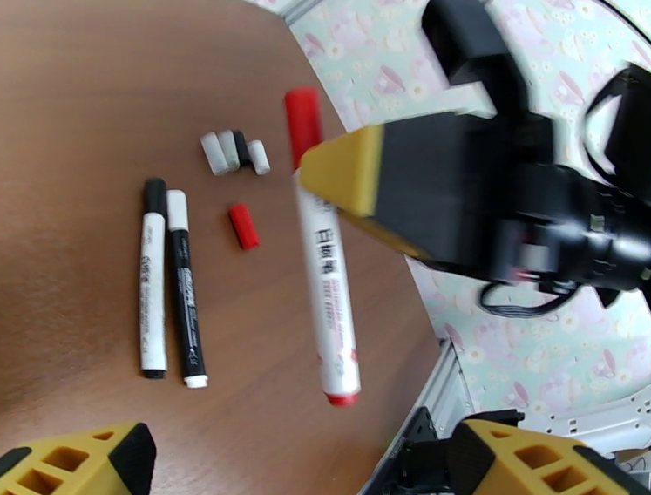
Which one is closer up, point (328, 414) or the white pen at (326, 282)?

The white pen at (326, 282).

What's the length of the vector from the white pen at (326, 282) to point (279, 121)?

About 34.6 centimetres.

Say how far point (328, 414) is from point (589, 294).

About 51.1 centimetres.

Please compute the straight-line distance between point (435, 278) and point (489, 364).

About 20.3 centimetres.

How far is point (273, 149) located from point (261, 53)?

About 19.0 centimetres.

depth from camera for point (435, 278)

About 64.9 centimetres.

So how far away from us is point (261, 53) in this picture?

About 48.0 centimetres.

